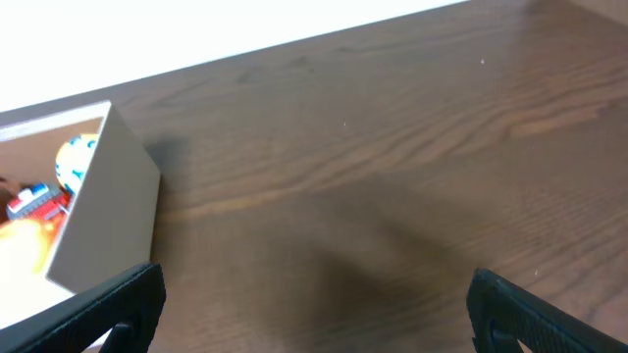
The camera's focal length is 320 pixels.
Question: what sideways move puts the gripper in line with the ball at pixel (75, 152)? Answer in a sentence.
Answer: The TCP must translate sideways to align with the ball at pixel (75, 152), by 21.2 cm left.

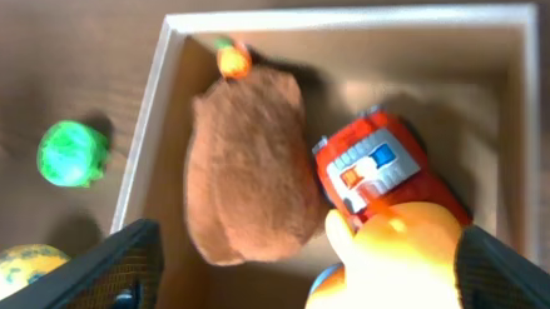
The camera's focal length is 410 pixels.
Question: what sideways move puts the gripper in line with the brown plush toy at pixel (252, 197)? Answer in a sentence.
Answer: The TCP must translate sideways to align with the brown plush toy at pixel (252, 197), by 2.5 cm left.

